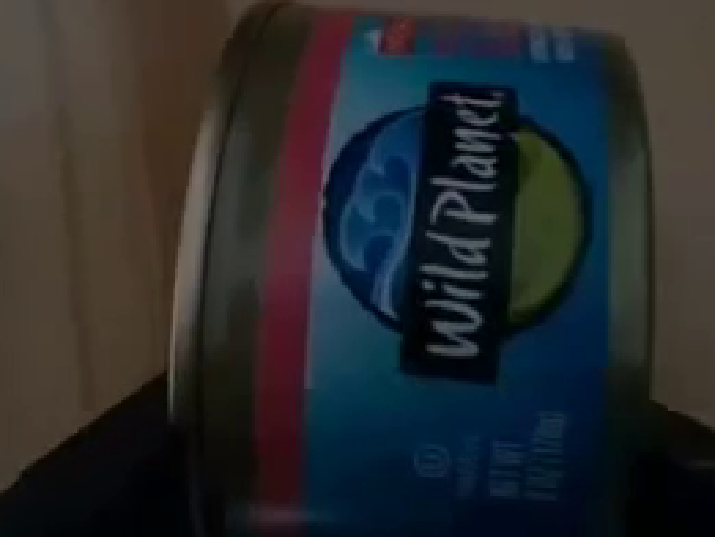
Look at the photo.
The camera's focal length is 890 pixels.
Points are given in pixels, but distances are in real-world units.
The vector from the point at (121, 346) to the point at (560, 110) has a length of 0.13 m.
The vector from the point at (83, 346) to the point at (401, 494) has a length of 0.13 m.
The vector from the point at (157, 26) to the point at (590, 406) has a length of 0.16 m.
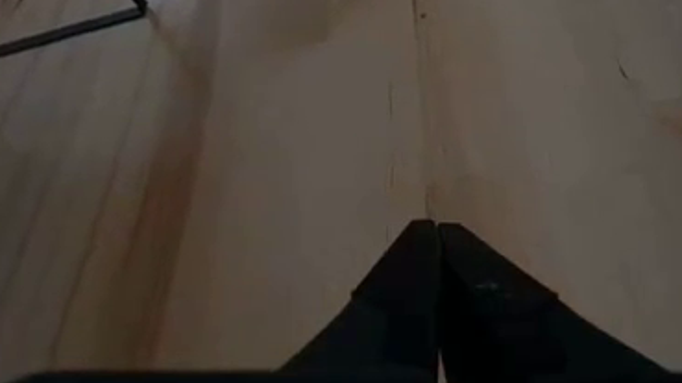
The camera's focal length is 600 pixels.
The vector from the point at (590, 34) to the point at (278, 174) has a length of 0.15 m.
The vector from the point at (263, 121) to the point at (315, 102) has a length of 0.03 m.
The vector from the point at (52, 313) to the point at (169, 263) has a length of 0.06 m.
